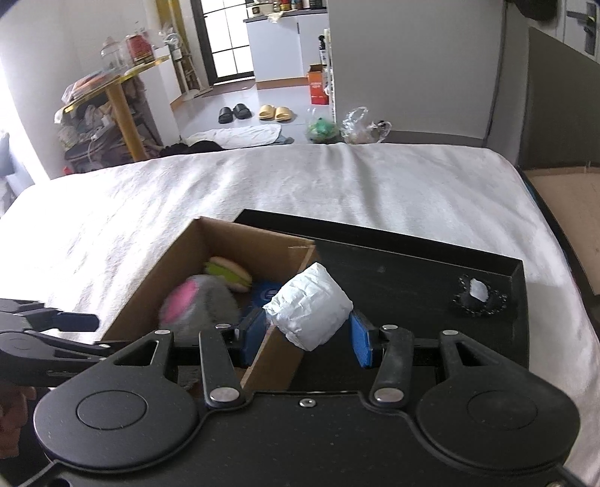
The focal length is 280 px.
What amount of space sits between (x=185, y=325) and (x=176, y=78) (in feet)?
10.05

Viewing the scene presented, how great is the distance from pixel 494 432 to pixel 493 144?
172.0 centimetres

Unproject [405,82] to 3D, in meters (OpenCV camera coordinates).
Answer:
(0.497, -0.845, 1.182)

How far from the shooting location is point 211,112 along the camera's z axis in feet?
6.80

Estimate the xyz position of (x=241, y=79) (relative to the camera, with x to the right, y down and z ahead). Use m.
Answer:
(-0.753, -1.889, 2.657)

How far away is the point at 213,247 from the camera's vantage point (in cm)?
31.9

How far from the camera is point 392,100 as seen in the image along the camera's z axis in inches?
49.93

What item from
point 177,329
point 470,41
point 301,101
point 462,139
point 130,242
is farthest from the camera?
point 301,101

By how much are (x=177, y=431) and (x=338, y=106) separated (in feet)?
5.01

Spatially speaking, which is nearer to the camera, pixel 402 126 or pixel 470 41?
pixel 470 41

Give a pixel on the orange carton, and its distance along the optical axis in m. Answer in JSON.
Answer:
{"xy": [318, 87], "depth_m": 1.784}

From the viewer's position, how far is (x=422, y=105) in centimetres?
126.0

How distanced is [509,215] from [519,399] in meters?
0.44

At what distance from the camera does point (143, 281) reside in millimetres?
244

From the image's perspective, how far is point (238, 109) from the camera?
1.84m

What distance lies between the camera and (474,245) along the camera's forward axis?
1.152 ft

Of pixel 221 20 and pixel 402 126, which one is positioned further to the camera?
pixel 221 20

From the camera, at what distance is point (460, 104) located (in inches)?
47.61
